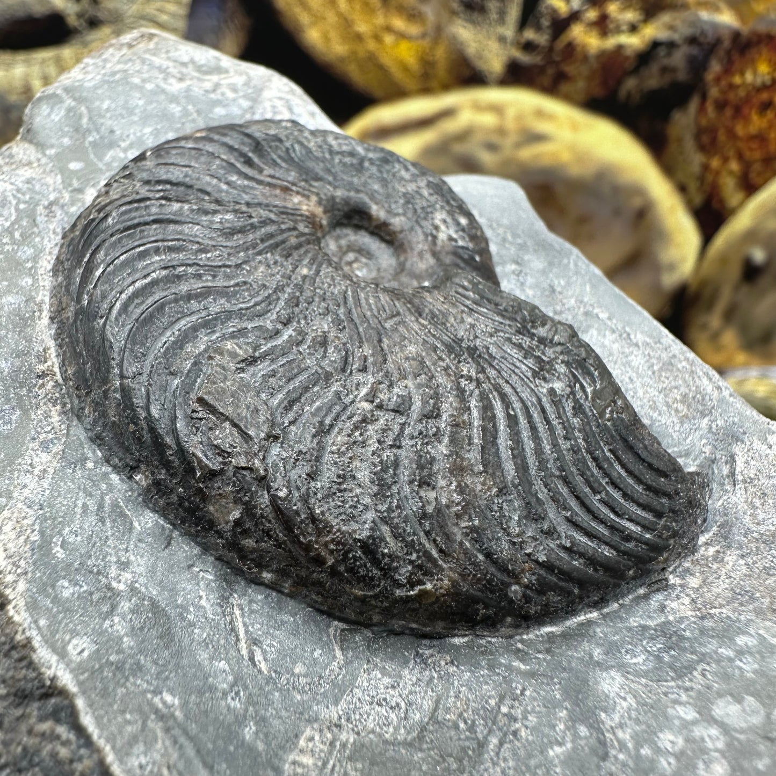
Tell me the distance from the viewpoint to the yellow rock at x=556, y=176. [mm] About 142 mm.
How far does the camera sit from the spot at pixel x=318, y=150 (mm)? About 96 mm.
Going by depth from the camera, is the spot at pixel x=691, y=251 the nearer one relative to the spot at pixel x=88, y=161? No.
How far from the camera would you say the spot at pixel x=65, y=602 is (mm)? About 80 mm.
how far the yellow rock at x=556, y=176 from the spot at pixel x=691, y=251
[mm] About 21 mm.
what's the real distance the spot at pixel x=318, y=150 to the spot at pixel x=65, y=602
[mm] About 44 mm.
